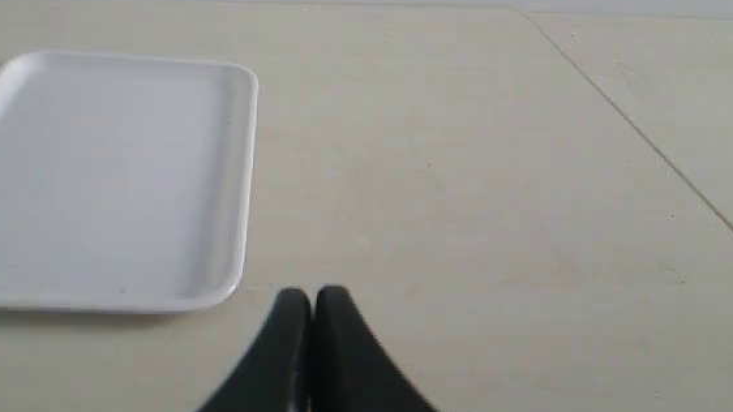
I need to move sideways to line up with the white tray at pixel [86, 175], and the move is 14.6 centimetres left.
Counting only the direction the gripper points, the white tray at pixel [86, 175] is ahead of the jaw tips by 28.9 centimetres.
